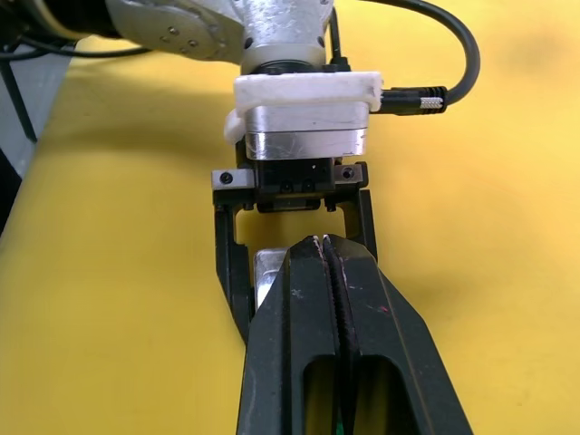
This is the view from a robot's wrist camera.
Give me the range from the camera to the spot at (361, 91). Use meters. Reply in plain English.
Roughly 0.109m from the viewpoint.

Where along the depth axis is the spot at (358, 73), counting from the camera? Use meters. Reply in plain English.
Approximately 0.108m.

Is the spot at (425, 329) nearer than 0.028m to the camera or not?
no

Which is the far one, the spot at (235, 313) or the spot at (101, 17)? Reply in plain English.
It's the spot at (101, 17).

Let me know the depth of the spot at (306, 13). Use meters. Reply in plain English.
Roughly 0.158m from the viewpoint.

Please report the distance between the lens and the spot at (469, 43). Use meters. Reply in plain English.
Roughly 0.151m from the viewpoint.

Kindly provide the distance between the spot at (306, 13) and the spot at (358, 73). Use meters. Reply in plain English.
About 0.070m apart.

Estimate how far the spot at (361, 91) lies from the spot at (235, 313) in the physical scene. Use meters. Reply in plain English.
roughly 0.109m

